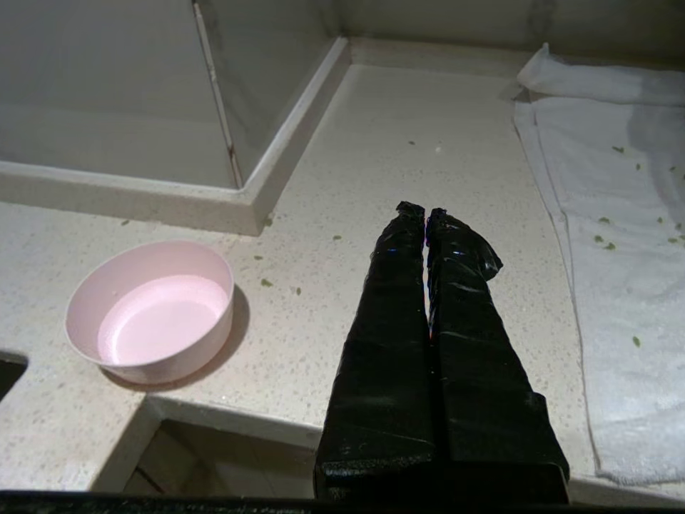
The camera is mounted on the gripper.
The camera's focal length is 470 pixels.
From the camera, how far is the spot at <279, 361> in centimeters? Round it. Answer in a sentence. The spot at <279, 361> has a depth from the camera of 36 cm.
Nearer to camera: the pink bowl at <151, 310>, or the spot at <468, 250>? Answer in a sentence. Between the pink bowl at <151, 310> and the spot at <468, 250>, the one closer to the camera is the spot at <468, 250>.
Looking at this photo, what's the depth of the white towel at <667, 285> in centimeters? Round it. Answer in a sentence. Measured from the camera, the white towel at <667, 285> is 38 cm away.
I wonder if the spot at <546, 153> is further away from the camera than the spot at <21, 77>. Yes.
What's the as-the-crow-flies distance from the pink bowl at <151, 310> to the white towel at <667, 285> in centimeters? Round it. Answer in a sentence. Measured point to point, the pink bowl at <151, 310> and the white towel at <667, 285> are 44 cm apart.
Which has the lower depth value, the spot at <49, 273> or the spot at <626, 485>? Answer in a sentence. Looking at the spot at <49, 273> and the spot at <626, 485>, what sits nearer the lens is the spot at <626, 485>.
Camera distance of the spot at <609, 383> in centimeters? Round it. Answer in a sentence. Relative to the camera, the spot at <609, 383> sits at a depth of 33 cm.
